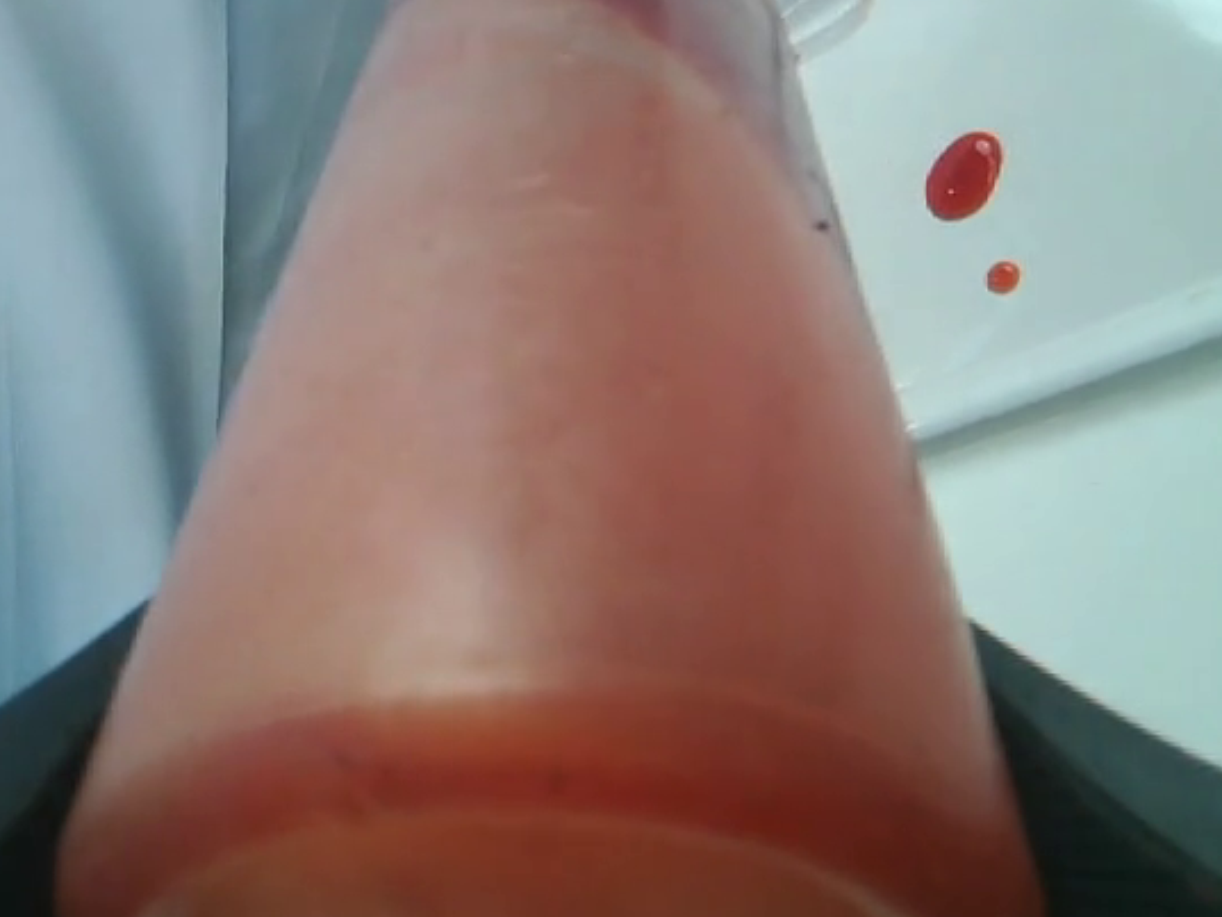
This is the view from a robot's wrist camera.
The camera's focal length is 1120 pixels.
The straight-line distance between the white tray at (x=1084, y=35) and the red sauce at (x=963, y=176) is 5.7 cm.
For the red sauce at (x=963, y=176), the width is 2.4 cm.
From the lens, the white tray at (x=1084, y=35) is about 37.5 cm away.
